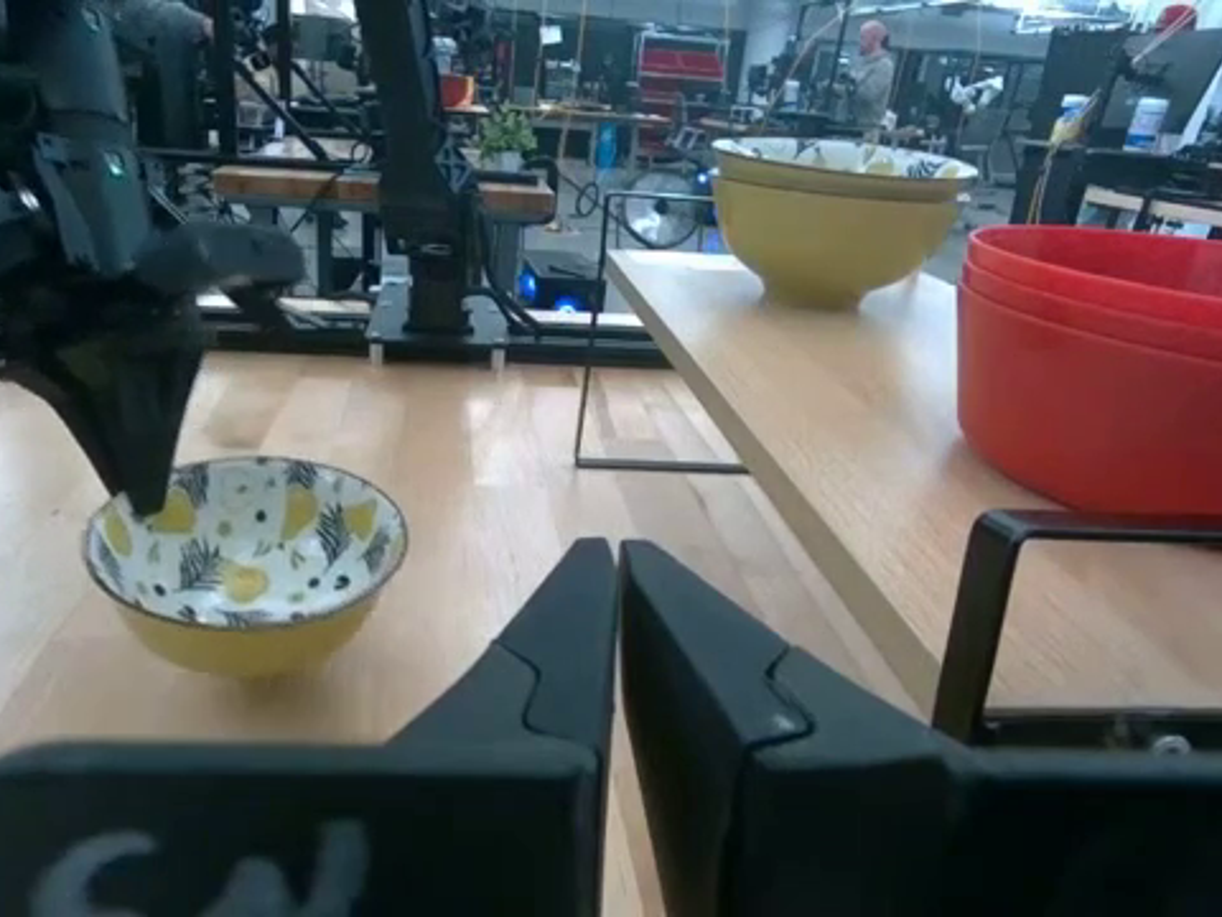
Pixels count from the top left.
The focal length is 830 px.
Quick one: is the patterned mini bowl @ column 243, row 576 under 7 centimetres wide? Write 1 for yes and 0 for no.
0
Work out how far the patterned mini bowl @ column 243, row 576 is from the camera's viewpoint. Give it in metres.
0.363 metres
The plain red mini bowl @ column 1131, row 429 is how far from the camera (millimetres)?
195 millimetres
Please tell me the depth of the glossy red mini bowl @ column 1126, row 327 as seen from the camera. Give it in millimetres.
190 millimetres
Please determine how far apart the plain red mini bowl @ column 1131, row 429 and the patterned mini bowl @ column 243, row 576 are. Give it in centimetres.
32.4 centimetres
